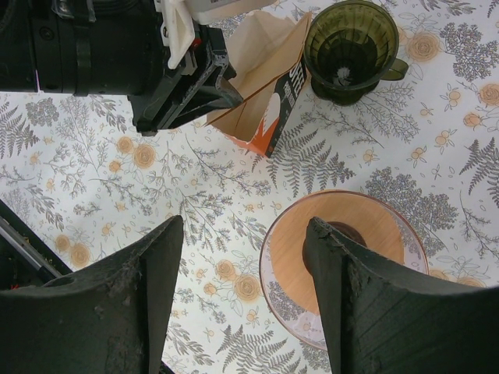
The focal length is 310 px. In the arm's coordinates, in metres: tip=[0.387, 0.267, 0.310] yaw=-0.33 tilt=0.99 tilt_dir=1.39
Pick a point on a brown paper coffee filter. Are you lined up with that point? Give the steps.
Brown paper coffee filter: at (357, 210)
Going straight down, the gripper lands at: (277, 219)
Offset right in the image ~ 0.075 m
Offset up in the image ~ 0.008 m
Image right, in the arm's axes = (cos(yaw), sin(yaw)) = (cos(-0.33), sin(-0.33)) = (0.946, -0.324)
Image up, in the arm's axes = (-sin(yaw), cos(yaw)) = (0.324, 0.946)
Move = offset right * image right + offset up * image up = 0.075 * (0.946, -0.324) + 0.008 * (0.324, 0.946) = (0.074, -0.017) m
New position = tip + move = (0.387, 0.267) + (0.074, -0.017) = (0.461, 0.250) m
Length of the move = sqrt(0.074**2 + (-0.017)**2) = 0.076 m
Lined up (within 0.02 m)? 0.076 >= 0.02, so no
